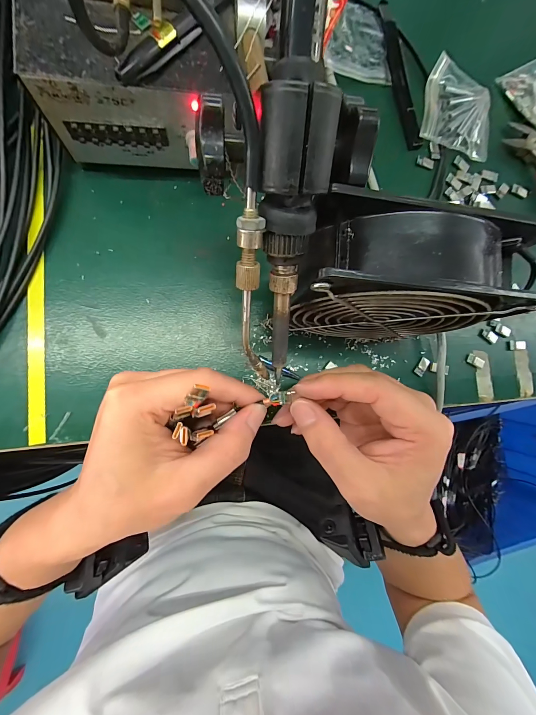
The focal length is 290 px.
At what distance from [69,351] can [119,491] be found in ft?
0.383

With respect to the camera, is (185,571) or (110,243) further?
(185,571)

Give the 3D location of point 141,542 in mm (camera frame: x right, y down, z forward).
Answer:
(-108, 159, 250)

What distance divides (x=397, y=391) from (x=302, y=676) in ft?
0.732

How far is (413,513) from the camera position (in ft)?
0.599

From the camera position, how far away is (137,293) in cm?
21.8

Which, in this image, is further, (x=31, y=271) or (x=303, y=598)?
(x=303, y=598)

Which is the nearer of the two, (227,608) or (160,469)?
(160,469)

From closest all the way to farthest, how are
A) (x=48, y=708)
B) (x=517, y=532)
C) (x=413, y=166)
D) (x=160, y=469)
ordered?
(x=160, y=469) → (x=48, y=708) → (x=413, y=166) → (x=517, y=532)

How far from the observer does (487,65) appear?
280mm

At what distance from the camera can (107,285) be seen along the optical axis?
215mm

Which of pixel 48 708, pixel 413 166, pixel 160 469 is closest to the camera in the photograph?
pixel 160 469

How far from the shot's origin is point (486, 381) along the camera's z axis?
26.1 cm

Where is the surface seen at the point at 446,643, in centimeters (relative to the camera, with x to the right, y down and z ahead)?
(15.3, 24.5, 25.0)

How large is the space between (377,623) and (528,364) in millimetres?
424

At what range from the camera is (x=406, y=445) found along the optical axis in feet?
0.533

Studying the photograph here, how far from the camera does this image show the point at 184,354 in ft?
0.725

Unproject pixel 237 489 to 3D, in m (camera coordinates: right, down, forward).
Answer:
(-0.043, 0.190, 0.418)

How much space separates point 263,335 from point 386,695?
0.904ft

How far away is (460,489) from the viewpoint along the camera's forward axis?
790 millimetres

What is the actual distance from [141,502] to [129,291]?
5.78 inches

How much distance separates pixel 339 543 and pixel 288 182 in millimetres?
250

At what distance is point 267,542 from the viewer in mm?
366
